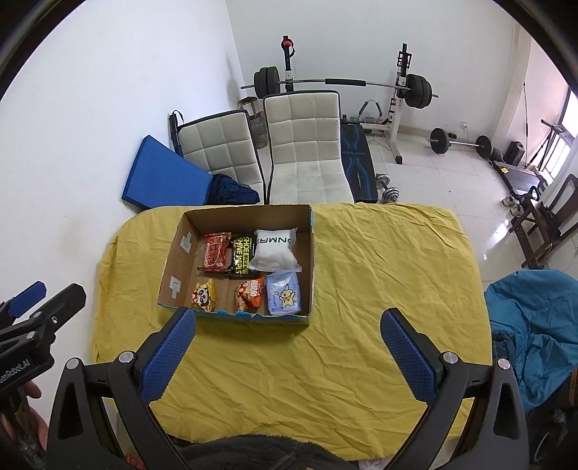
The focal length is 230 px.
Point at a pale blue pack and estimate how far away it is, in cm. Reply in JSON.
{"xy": [284, 294], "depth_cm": 48.0}
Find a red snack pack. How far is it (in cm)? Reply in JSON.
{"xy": [216, 252], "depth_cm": 54.7}
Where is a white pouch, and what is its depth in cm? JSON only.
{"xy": [275, 250], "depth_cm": 50.8}
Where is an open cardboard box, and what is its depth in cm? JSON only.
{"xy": [177, 260], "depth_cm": 50.4}
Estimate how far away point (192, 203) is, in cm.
92.8
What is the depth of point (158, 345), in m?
0.079
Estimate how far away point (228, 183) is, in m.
1.048
